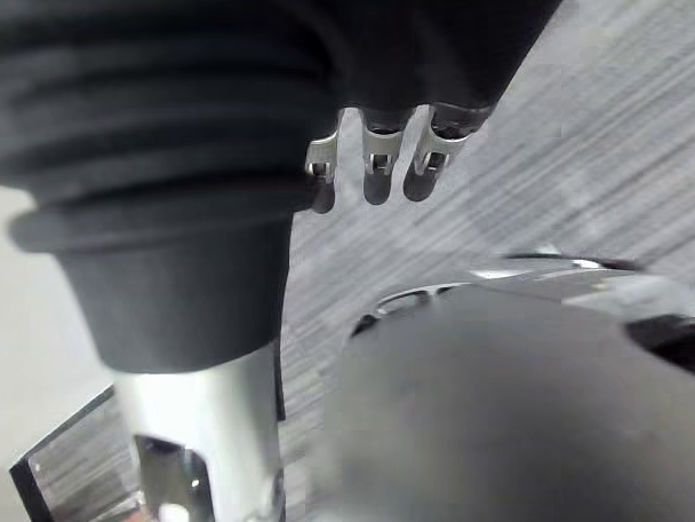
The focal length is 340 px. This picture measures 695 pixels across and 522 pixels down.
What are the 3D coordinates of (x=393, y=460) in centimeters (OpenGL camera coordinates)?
(1.7, -7.3, -12.4)

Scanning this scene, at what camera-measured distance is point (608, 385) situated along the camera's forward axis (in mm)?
122

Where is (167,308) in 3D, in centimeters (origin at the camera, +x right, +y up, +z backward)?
(-2.8, -0.7, -5.2)

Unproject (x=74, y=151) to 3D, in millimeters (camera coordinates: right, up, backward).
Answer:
(-34, 14, -42)

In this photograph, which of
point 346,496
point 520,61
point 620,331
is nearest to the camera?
point 520,61

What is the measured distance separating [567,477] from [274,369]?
93 millimetres

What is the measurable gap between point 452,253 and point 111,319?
588mm

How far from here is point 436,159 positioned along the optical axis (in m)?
0.163

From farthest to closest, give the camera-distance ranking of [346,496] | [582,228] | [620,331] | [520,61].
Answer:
1. [582,228]
2. [620,331]
3. [346,496]
4. [520,61]

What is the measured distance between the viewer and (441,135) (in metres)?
0.138

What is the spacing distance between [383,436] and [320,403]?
1.904ft

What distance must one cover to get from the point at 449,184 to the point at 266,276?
1.944 ft

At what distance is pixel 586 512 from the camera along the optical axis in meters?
0.091

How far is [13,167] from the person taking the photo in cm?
4.4

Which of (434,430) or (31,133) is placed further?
(434,430)

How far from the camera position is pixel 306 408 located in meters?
0.681

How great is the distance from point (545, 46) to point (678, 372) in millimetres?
608

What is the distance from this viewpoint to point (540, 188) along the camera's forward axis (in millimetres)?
560

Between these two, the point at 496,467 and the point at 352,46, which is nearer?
the point at 352,46

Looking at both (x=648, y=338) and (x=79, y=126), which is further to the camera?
(x=648, y=338)

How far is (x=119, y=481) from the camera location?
824 mm

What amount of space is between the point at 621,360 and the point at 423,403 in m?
0.076

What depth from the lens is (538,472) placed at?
10.2 centimetres
